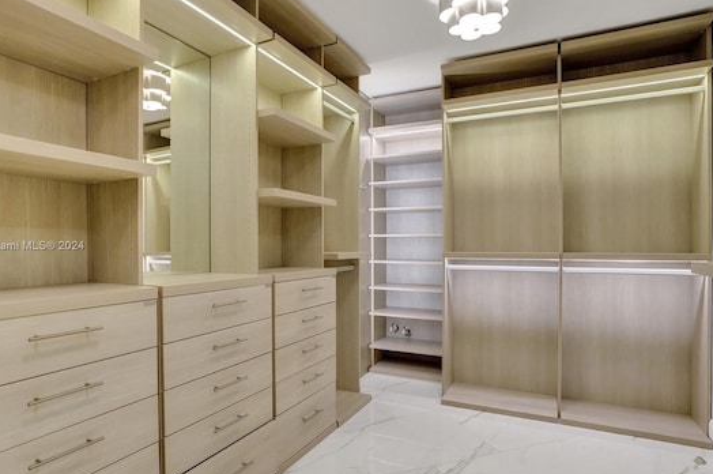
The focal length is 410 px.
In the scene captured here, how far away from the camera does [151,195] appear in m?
2.02

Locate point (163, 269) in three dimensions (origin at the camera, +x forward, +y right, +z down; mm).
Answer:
(2116, -1014, 169)

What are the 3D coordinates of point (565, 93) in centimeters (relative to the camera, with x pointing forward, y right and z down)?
(283, 141, -97)

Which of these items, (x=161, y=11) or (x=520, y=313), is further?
(x=520, y=313)

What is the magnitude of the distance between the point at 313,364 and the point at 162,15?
194 cm

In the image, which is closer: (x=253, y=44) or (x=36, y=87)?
(x=36, y=87)

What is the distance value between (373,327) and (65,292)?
2.87 m

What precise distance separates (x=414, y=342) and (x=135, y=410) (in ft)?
9.15

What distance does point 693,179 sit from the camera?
2.76 m

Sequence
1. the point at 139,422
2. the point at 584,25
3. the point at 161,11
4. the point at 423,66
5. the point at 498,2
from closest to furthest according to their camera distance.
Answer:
the point at 139,422 → the point at 161,11 → the point at 498,2 → the point at 584,25 → the point at 423,66

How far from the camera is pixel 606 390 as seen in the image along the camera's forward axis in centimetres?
297

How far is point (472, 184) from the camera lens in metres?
3.39

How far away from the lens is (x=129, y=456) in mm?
1344

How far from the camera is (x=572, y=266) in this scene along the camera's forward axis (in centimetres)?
301

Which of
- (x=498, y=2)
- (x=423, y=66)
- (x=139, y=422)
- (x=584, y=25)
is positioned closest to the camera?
(x=139, y=422)

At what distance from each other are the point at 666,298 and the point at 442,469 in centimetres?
198

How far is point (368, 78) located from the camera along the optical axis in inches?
136

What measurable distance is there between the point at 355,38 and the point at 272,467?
2620 mm

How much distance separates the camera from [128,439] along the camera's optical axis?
1340mm

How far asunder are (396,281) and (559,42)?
2349 millimetres

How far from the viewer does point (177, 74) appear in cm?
220

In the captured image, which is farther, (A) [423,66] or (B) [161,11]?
(A) [423,66]

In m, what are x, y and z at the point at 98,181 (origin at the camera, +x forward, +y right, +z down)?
(1.61, -1.03, -0.22)
